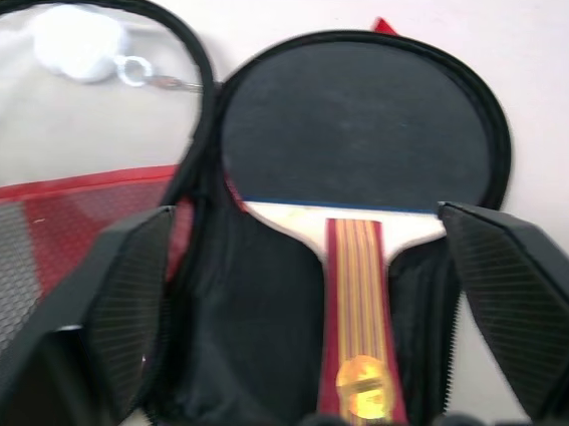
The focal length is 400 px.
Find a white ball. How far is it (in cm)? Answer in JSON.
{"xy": [79, 42], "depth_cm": 27.8}
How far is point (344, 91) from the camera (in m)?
0.268
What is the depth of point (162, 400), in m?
0.161
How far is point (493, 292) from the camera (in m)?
0.081
